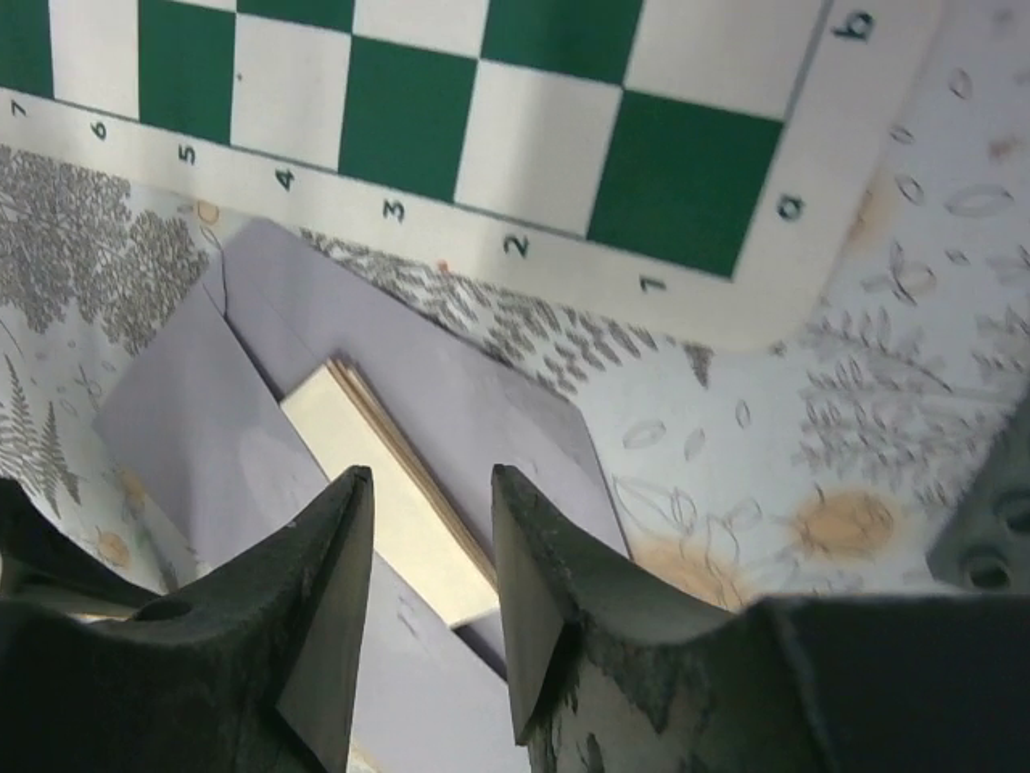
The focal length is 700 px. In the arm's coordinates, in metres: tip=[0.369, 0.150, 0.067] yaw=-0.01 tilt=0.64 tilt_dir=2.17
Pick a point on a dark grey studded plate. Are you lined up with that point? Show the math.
Dark grey studded plate: at (1022, 540)
Where the gripper would land if lowered vertically: (517, 387)
Gap right in the picture ≈ 0.122 m
Gap up in the picture ≈ -0.017 m
Picture right, in the arm's axes = (cos(yaw), sin(yaw)) = (cos(-0.01), sin(-0.01)) = (1.000, -0.010)
Picture up, in the arm's axes = (-sin(yaw), cos(yaw)) = (0.010, 1.000)
Move = gap right × picture right + gap up × picture up = 0.122 × (1.000, -0.010) + (-0.017) × (0.010, 1.000) = (0.122, -0.018) m
New position = tip + move = (0.369, 0.150) + (0.122, -0.018) = (0.491, 0.132) m
Length of the move = √(0.122² + (-0.018)²) = 0.123 m
Lined up (within 0.02 m)? 0.123 ≥ 0.02, so no
